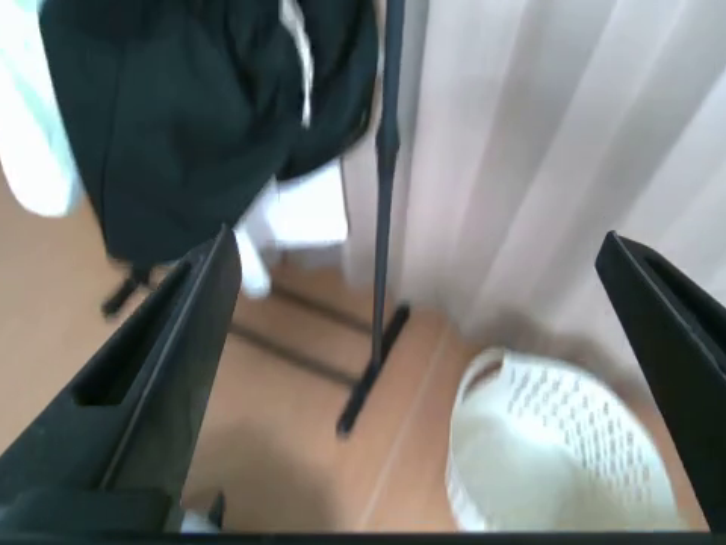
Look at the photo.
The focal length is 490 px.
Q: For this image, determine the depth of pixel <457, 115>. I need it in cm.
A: approx. 83.9 centimeters
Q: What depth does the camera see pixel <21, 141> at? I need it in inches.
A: approx. 27.1 inches
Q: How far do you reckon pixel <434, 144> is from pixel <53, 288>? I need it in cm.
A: approx. 115.2 centimeters
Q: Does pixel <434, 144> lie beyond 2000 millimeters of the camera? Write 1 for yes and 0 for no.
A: 0
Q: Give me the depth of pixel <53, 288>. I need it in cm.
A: approx. 139.9 centimeters
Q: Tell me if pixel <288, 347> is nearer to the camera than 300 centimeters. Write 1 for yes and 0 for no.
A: 1
